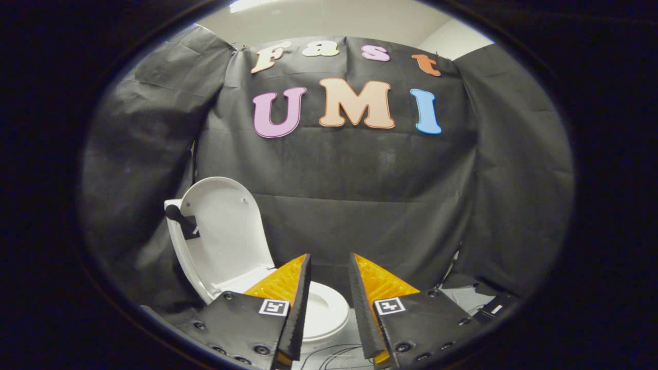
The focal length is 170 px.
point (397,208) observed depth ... 747 mm
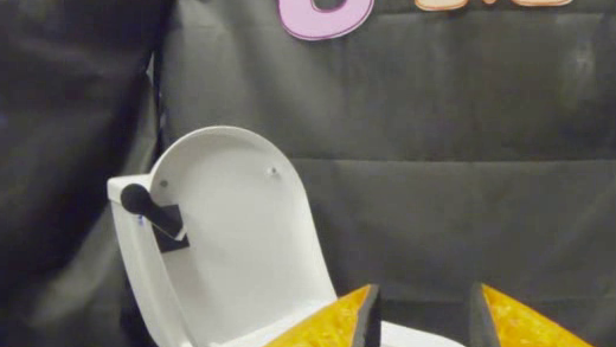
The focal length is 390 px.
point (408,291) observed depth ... 876 mm
